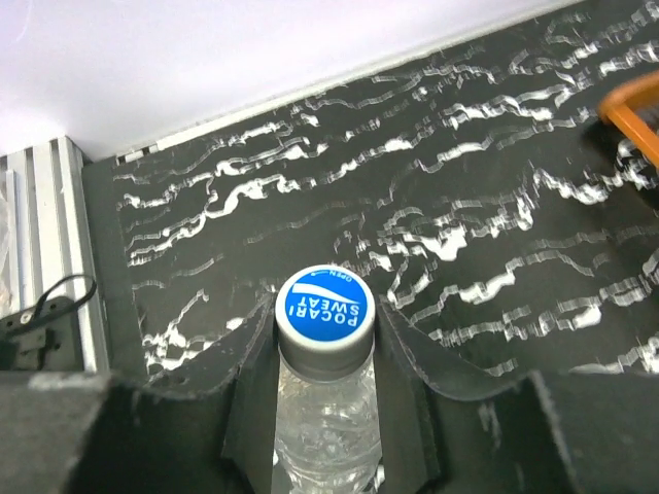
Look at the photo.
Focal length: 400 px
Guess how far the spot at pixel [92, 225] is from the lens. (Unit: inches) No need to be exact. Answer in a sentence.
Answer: The spot at pixel [92, 225] has a depth from the camera of 17 in.
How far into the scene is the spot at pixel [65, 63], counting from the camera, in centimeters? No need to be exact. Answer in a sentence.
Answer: The distance from the camera to the spot at pixel [65, 63] is 40 cm.
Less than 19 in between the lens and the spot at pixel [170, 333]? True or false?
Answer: True
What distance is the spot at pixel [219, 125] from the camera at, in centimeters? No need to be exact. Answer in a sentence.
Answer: The distance between the lens and the spot at pixel [219, 125] is 47 cm.
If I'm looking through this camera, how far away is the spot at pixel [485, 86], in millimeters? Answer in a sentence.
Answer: From the lens, the spot at pixel [485, 86] is about 458 mm away.
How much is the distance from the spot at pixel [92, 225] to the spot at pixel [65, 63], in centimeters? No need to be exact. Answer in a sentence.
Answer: A string stretched from the spot at pixel [92, 225] to the spot at pixel [65, 63] would measure 17 cm.
